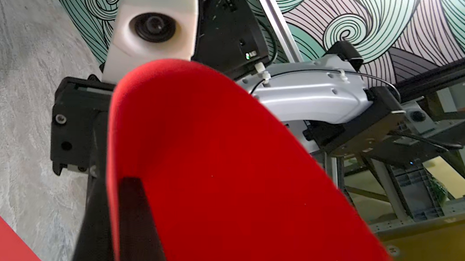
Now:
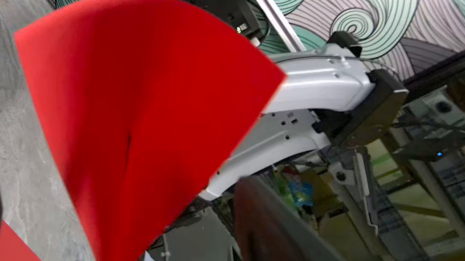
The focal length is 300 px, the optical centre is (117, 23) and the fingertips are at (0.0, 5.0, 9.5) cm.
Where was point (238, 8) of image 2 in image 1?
[249, 31]
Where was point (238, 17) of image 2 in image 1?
[248, 42]
